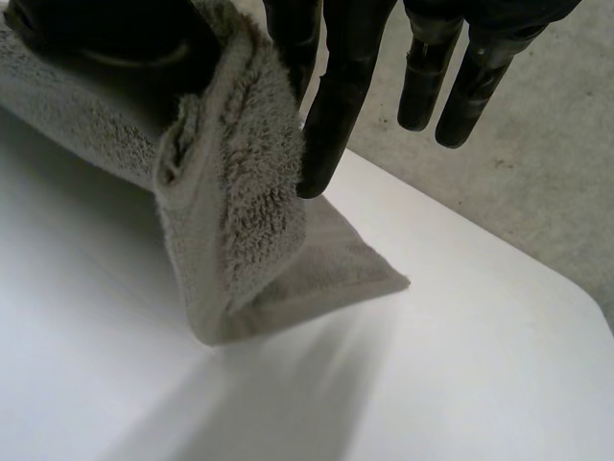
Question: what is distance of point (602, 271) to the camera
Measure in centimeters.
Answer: Roughly 60.2 cm.

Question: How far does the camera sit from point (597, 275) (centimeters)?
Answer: Roughly 60.6 cm.

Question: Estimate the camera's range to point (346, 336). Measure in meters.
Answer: Roughly 0.324 m.

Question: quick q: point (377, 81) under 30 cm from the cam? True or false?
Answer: False.

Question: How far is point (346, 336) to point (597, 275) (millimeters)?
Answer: Roughly 522 mm.

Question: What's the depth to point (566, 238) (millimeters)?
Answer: Roughly 609 mm.

